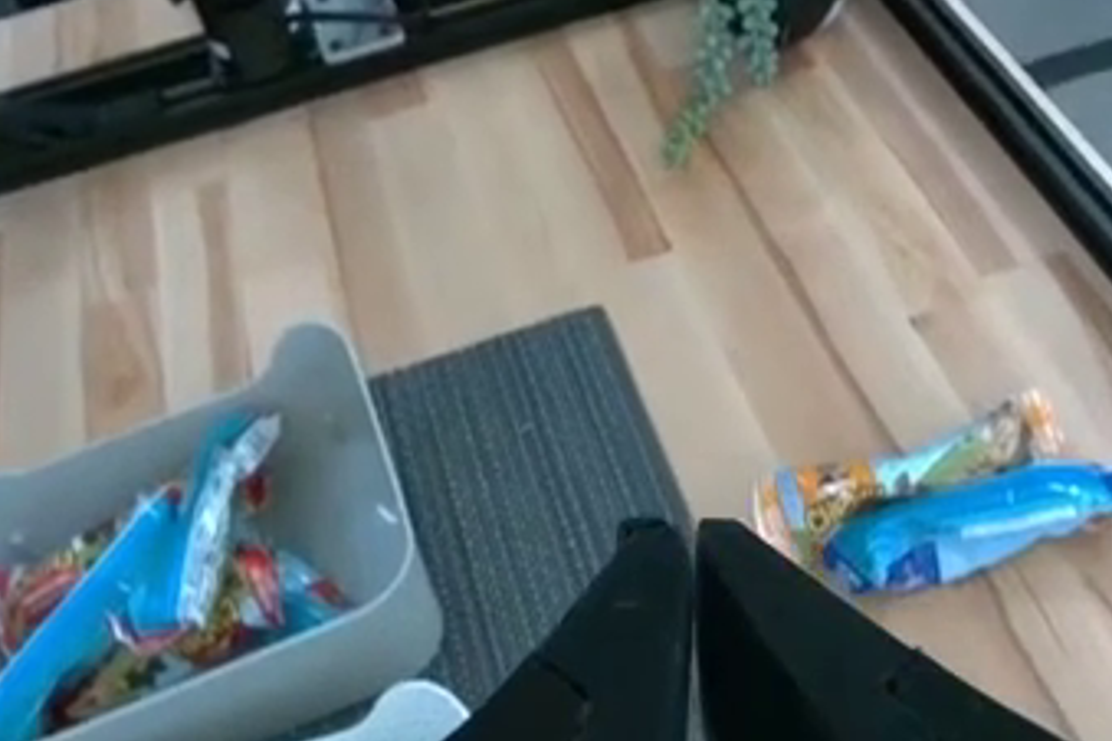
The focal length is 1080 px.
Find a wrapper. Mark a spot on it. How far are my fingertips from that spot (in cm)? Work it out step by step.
Where the fingertips would meet: at (710, 577), depth ≈ 10.9 cm
Wrapper: at (936, 536), depth ≈ 41.8 cm
Forward = object depth - fingertip depth = 41.8 - 10.9 = 30.9 cm
Right of the fingertips ≈ 11.8 cm
Down from the fingertips ≈ 3.7 cm
Straight-line distance = √(forward² + right² + down²) = √(30.9² + 11.8² + 3.7²) = 33.3 cm
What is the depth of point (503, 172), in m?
0.595
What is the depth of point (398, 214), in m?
0.585
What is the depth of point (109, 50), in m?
0.697
